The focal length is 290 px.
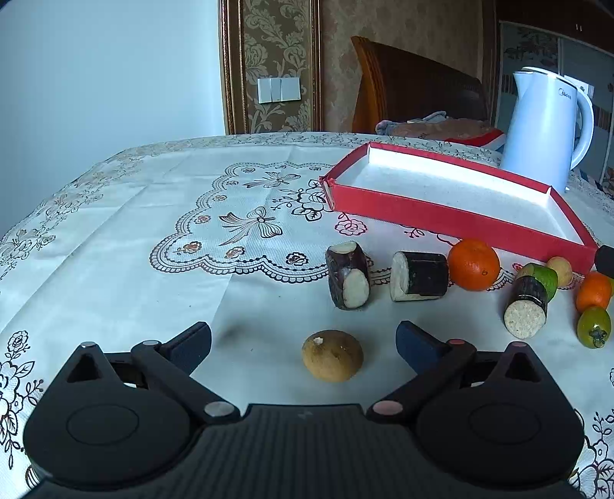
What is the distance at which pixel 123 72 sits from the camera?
611 millimetres

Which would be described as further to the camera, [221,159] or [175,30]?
[175,30]

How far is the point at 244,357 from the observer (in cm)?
15.7

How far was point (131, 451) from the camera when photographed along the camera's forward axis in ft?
0.13

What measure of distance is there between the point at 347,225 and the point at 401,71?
4.419ft

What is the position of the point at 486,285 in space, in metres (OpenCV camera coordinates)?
(0.139, 0.023, 0.186)

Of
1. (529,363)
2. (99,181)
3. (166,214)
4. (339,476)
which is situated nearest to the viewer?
(339,476)

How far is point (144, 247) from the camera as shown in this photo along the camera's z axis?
250 millimetres

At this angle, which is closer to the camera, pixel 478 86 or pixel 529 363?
pixel 529 363

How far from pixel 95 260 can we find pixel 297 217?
215 millimetres

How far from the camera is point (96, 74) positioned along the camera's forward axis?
56.6 centimetres

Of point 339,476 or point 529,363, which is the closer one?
point 339,476

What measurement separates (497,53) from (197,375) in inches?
150.74

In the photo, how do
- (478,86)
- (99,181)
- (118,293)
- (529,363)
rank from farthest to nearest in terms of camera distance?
(478,86) → (99,181) → (118,293) → (529,363)

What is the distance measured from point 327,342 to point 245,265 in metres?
0.11

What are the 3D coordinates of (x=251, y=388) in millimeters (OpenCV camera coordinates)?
(-28, 71, 140)

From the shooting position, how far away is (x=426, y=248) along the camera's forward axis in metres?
0.25

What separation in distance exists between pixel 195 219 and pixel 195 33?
76.9 centimetres

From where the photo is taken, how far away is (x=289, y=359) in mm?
157

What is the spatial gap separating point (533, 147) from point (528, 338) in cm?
40.0

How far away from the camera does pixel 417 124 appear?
1153 millimetres

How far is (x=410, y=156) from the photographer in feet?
1.32

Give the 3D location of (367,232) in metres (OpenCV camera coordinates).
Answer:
(0.060, -0.022, 0.268)
